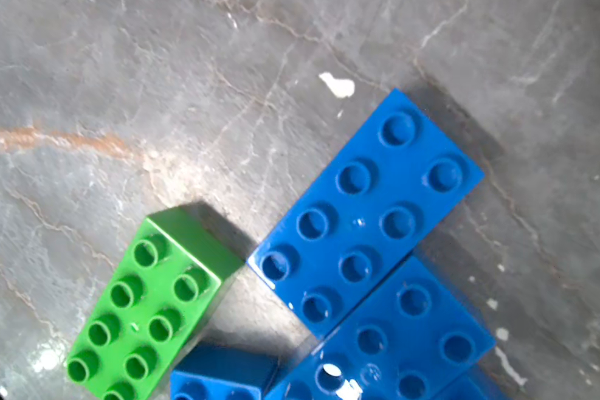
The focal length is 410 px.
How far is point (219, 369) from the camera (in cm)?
13.8
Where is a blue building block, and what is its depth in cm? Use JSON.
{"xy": [367, 234], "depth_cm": 11.3}
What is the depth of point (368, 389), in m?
0.122
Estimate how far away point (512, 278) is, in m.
0.125
